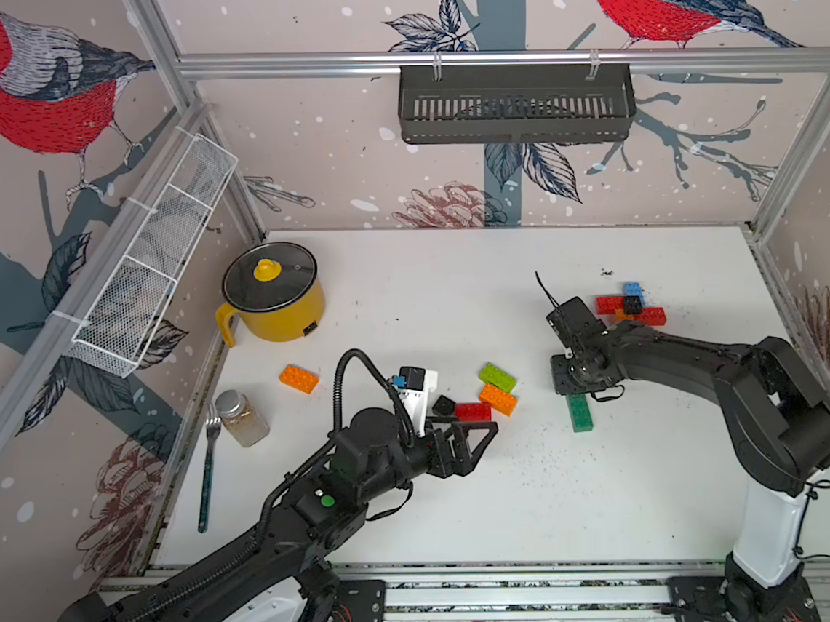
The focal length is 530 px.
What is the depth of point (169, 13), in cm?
88.9
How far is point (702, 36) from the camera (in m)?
0.94
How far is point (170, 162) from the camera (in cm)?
86.8
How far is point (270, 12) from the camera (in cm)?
90.3
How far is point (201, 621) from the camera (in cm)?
46.8
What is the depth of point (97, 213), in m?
0.77
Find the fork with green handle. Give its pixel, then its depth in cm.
(212, 427), 92.5 cm
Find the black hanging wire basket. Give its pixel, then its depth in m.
(447, 104), 1.078 m
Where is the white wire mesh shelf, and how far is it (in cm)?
(118, 315), 81.1 cm
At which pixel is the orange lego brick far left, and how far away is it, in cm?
(308, 383), 96.8 cm
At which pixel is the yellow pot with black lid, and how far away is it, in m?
(273, 290), 0.986 m
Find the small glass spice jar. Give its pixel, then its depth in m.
(241, 419), 0.853 m
